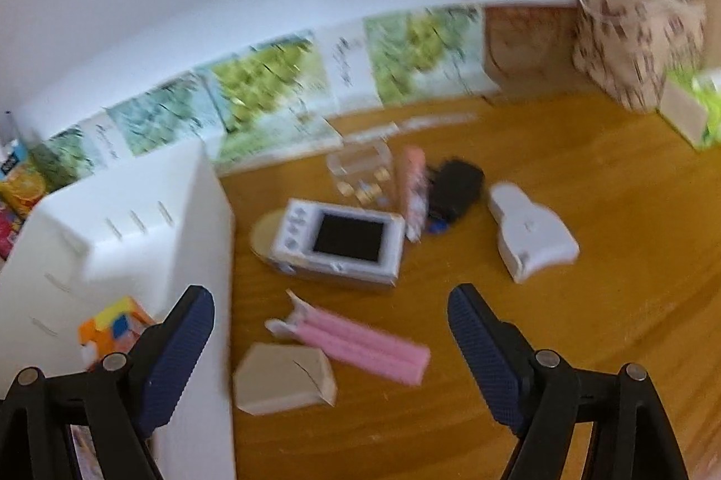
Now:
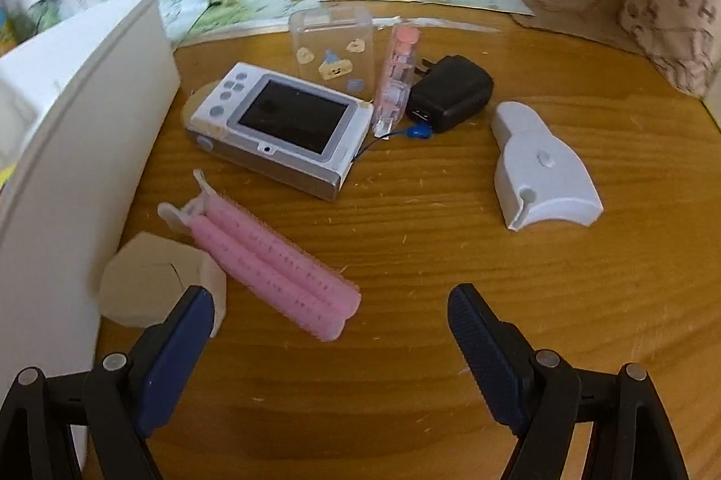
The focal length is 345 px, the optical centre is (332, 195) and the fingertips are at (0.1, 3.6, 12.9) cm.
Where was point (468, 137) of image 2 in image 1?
[474, 221]
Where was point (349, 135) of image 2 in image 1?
[393, 245]
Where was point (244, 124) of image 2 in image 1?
[317, 251]
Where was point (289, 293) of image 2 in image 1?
[384, 360]
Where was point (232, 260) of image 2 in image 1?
[337, 349]
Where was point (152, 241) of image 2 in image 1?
[269, 349]
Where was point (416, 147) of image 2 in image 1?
[438, 238]
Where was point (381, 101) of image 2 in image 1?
[409, 213]
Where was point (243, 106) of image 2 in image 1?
[311, 237]
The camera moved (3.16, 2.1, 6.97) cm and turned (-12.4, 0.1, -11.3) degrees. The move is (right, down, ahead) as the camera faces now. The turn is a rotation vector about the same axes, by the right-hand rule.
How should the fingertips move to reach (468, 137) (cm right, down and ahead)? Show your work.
Match in image 1: (474, 221)
Lens distortion: too large to triangulate
Estimated depth ~ 19.5 cm
Right of the camera ~ 8.2 cm
Down from the camera ~ -3.5 cm
Offset = (right, down, depth) - fingertips = (8.2, -3.5, 19.5) - (0.1, 3.6, 12.9) = (8.1, -7.1, 6.6) cm
Would the fingertips close on that exact spot? no
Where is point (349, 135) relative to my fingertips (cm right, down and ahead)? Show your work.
Match in image 1: (393, 245)
Lens distortion: small
With the camera's turn undone = (393, 245) rotated by (12.4, -0.1, 11.3) degrees = (388, 181)
Disparity in y = 181 - 135 = 46 px
Pixels from centre = 181 - 195 = -14 px
Depth = (focal length * move down - pixels from centre * move ahead) / disparity = (345 * 2.1 - (-14) * 6.97) / 46 = (724.5 - (-97.58)) / 46 = 822.08 / 46 = 17.9 cm
Right of the camera = (x - centre x) * depth / focal length = (349 - 332) * 17.9 / 345 = 0.9 cm
Down from the camera = (y - centre y) * depth / focal length = (135 - 195) * 17.9 / 345 = -3.1 cm
Offset = (right, down, depth) - fingertips = (0.9, -3.1, 17.9) - (0.1, 3.6, 12.9) = (0.8, -6.7, 5.0) cm
Would the fingertips close on that exact spot? no
